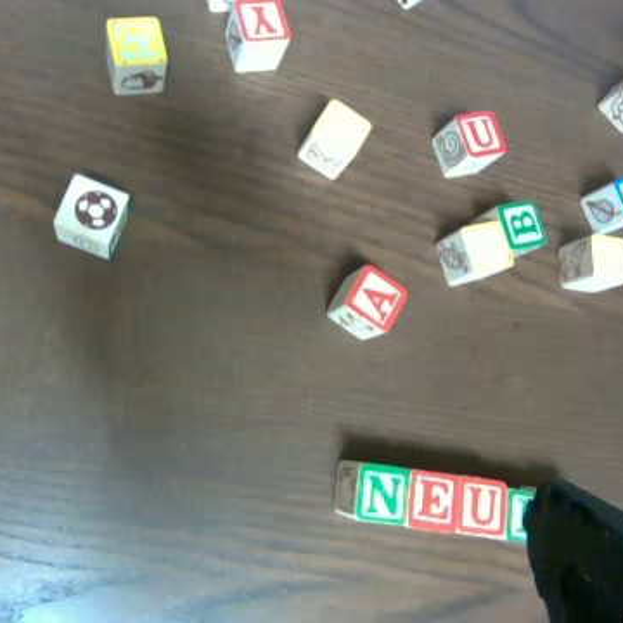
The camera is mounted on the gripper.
> distance left right from fingers to the J-marked block at 90,218?
(A) right by 8.1 centimetres
(B) left by 8.1 centimetres
(B)
> distance left right from fingers to the wooden cube at 594,258?
(A) right by 22.3 centimetres
(B) left by 22.3 centimetres
(A)
> Suppose you drive the end effector forward by 10 centimetres. Would you still come up short of the wooden cube at 594,258?
(A) No
(B) Yes
(B)
> How far must I push the gripper forward so the fingertips line up with the J-marked block at 90,218?
(A) 40.4 centimetres
(B) 10.7 centimetres
(C) 20.8 centimetres
(D) 78.4 centimetres
(C)
